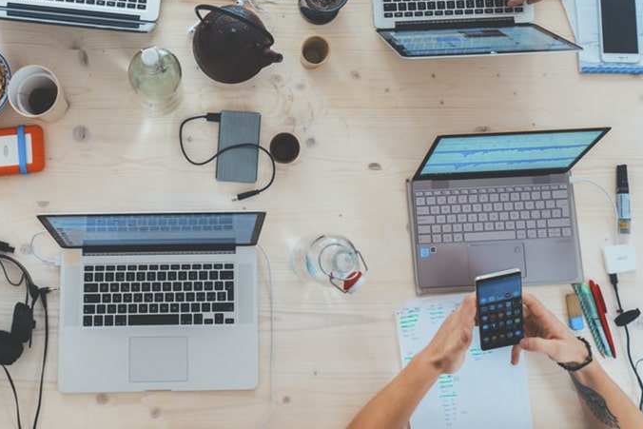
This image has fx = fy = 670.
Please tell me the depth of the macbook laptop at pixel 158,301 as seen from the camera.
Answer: 1.20 metres
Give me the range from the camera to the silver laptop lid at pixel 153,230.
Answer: 1.14 metres
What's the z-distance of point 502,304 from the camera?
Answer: 1.13 metres
